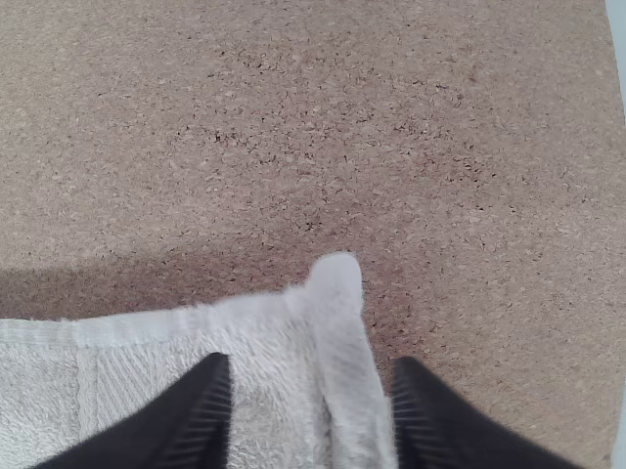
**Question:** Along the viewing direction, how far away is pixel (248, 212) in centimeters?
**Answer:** 14.7 cm

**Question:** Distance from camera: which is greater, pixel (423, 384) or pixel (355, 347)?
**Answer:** Pixel (355, 347)

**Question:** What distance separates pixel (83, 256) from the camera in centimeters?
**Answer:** 14.6 cm

